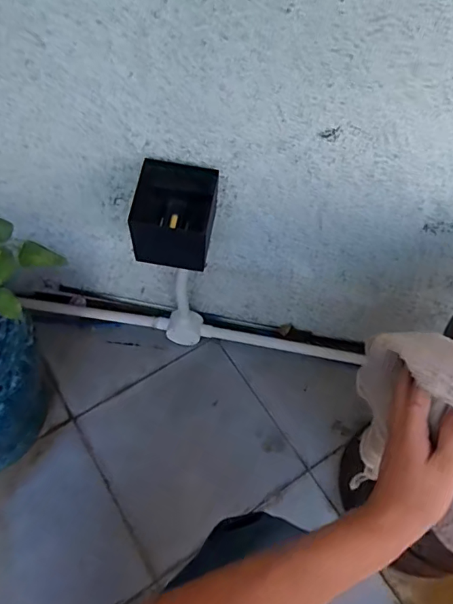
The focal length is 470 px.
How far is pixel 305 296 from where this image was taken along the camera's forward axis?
83.5cm

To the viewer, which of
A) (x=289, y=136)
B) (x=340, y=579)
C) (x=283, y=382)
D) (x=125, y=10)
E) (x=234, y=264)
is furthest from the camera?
(x=283, y=382)

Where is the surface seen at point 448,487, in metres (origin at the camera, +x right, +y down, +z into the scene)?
(0.178, 0.149, 0.379)

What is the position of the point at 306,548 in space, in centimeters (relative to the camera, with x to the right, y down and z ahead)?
(6.4, 19.6, 37.5)

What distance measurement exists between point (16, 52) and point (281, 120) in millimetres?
299

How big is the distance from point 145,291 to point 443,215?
51.2 centimetres

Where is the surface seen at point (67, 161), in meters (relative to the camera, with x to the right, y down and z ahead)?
(-0.214, -0.189, 0.635)

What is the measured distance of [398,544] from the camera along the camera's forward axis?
14.86 inches

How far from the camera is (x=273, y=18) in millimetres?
448

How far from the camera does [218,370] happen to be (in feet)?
2.849

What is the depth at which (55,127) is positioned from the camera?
0.589m

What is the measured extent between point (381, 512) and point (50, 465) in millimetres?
586

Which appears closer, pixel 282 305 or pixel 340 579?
pixel 340 579

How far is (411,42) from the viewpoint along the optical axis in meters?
0.457

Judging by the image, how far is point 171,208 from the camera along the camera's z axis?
2.019ft

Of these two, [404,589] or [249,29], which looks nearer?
[249,29]

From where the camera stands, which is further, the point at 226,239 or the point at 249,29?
the point at 226,239

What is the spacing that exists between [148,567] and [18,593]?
19.8cm

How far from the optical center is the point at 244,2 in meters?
0.440

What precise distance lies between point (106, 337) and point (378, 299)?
503 mm

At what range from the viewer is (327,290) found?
810 mm

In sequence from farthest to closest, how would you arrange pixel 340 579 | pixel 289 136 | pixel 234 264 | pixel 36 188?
pixel 234 264
pixel 36 188
pixel 289 136
pixel 340 579

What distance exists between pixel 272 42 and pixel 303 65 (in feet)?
0.131
